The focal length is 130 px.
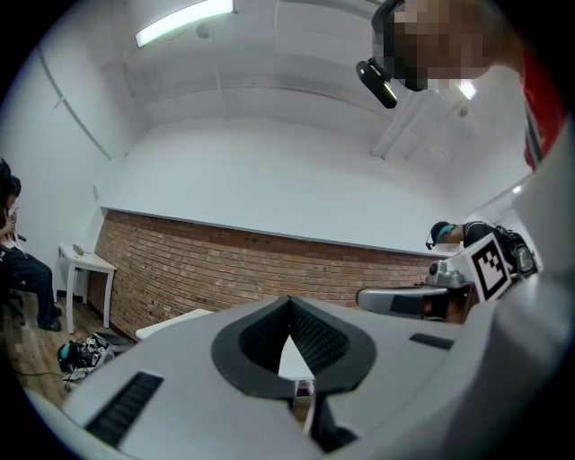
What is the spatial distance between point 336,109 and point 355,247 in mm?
1827

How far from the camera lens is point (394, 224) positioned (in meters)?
1.283

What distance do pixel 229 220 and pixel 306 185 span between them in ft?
2.634

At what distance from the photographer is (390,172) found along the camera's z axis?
157.9 centimetres

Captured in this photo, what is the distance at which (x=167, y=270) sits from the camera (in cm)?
101.1

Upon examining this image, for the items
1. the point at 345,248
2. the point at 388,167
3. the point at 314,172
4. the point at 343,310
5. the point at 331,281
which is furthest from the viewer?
the point at 388,167

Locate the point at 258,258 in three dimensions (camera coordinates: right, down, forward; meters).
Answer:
(-0.249, 0.246, 1.152)

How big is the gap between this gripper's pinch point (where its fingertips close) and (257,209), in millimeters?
1106

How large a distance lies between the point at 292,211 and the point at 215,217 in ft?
2.224

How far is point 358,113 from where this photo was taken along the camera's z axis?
4.608ft

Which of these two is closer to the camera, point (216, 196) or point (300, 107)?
point (216, 196)

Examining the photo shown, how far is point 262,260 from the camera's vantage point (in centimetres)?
115.1

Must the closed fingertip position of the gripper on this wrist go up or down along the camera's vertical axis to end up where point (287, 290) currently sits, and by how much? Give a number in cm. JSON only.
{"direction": "down", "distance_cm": 45.5}

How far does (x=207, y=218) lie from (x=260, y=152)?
0.941 meters

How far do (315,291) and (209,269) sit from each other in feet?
3.086

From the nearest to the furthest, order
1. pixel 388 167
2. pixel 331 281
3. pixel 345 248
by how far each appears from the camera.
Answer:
pixel 331 281 < pixel 345 248 < pixel 388 167

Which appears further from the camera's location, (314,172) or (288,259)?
(314,172)

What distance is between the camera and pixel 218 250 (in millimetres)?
1139

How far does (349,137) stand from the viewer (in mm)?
1717

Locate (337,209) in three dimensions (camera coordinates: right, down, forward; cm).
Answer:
(48.2, -19.5, 124.8)

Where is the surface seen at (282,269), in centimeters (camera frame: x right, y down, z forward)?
(-3.8, 34.4, 114.0)

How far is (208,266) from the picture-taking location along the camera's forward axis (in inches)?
42.49

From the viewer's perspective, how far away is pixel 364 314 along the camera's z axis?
0.069 metres

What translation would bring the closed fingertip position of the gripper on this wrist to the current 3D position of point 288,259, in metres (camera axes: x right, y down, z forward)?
(0.008, 0.204, 1.067)

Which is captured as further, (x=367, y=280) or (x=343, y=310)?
(x=367, y=280)

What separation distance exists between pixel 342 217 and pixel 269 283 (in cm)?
89.0

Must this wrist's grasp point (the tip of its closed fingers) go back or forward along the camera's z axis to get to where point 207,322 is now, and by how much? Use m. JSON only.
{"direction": "back", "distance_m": 0.051}
